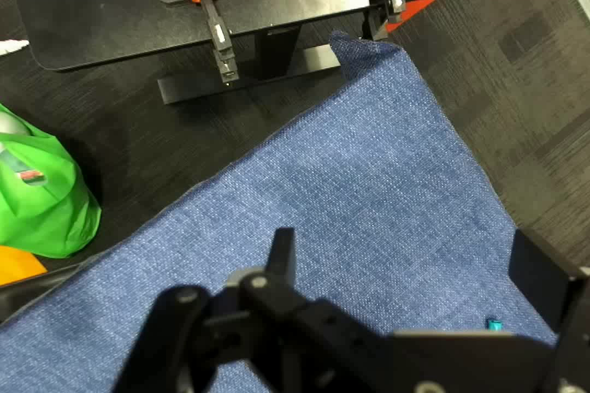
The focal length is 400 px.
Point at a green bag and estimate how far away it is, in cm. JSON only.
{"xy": [34, 201], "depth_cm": 85.8}
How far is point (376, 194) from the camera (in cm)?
51.9
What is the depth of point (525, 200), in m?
1.362
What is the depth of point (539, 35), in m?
1.331
